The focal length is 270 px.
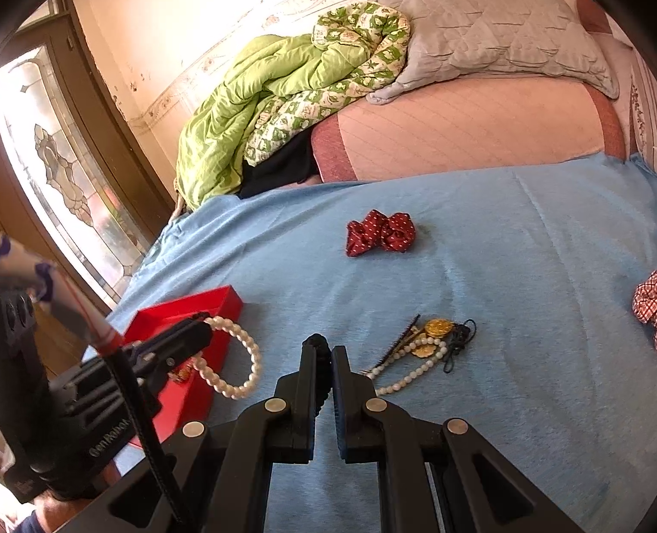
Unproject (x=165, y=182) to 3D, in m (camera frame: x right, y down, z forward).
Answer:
(-0.794, -0.431, 1.072)

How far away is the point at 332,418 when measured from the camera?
0.19 meters

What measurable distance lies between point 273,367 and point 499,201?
1.253ft

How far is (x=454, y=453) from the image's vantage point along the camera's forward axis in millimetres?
50

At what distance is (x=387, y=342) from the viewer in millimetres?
230

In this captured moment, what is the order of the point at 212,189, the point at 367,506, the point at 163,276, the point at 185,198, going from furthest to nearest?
the point at 185,198, the point at 212,189, the point at 163,276, the point at 367,506

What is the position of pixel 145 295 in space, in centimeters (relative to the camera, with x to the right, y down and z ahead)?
(-41.6, 6.0, 49.3)

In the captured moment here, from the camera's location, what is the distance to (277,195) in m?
0.59

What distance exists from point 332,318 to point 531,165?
1.572ft

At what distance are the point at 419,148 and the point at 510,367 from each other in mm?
458

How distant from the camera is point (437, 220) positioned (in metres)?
0.34

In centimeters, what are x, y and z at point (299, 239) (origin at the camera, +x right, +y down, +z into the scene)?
(-4.8, -4.5, 44.0)

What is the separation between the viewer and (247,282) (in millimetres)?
393

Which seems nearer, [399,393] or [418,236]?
[399,393]

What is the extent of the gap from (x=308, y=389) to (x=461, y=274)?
0.756 ft

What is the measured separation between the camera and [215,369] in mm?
262

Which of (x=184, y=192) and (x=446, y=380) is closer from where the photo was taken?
(x=446, y=380)

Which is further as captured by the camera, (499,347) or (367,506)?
(499,347)

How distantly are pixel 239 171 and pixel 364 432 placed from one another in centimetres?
76.9

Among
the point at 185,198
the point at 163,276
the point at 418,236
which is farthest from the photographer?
the point at 185,198

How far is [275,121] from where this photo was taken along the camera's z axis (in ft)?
1.90

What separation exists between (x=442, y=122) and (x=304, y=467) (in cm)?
58.1

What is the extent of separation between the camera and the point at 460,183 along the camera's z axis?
1.332ft
